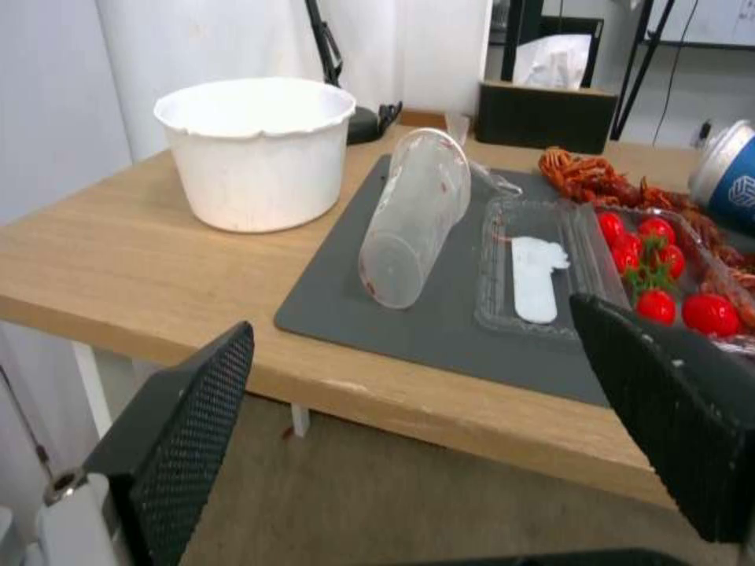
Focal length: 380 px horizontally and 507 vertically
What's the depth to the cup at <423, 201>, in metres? About 0.329 m from the camera.
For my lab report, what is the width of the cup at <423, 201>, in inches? 2.7 in
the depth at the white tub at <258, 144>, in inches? Depth: 14.4 in.
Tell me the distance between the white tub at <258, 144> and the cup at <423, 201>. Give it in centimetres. Best guess: 16.5 cm.
